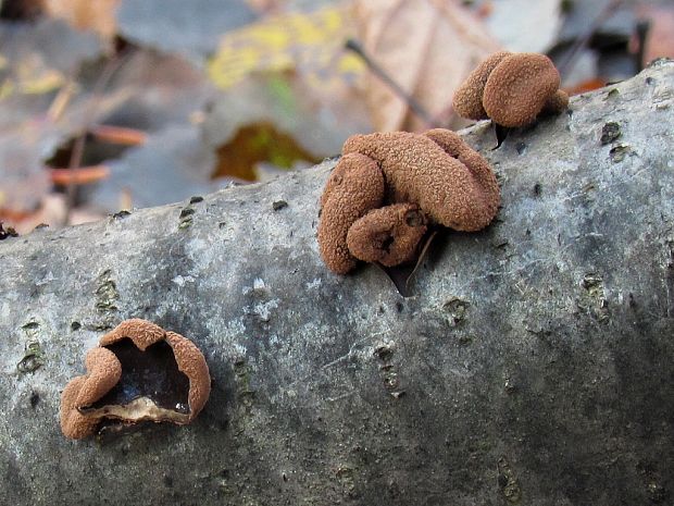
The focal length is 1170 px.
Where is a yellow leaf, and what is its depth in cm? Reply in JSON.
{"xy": [286, 47], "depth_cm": 31.7}
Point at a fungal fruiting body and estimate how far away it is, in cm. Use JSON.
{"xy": [401, 196], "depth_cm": 15.5}
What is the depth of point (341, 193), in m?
0.156
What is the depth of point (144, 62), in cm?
32.0
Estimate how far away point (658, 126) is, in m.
0.155
